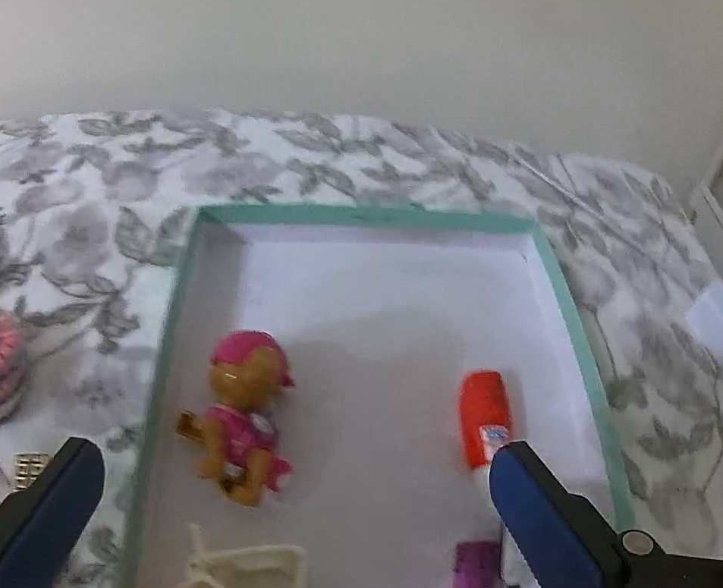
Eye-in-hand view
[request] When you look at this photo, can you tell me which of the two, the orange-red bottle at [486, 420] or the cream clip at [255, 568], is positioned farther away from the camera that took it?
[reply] orange-red bottle
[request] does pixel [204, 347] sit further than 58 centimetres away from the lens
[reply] No.
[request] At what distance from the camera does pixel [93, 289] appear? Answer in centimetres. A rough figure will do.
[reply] 27
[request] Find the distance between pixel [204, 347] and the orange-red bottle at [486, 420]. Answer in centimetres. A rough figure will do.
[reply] 16
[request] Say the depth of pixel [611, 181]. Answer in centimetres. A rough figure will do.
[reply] 42
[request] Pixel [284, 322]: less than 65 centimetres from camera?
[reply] Yes.
